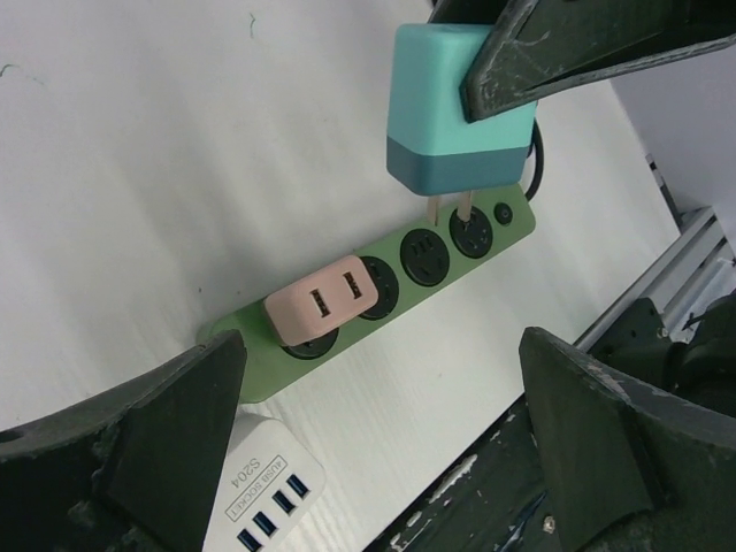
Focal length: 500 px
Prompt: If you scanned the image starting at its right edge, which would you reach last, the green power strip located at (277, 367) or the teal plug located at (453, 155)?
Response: The green power strip

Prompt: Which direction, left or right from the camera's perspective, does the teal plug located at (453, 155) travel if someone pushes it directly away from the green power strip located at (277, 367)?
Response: Right

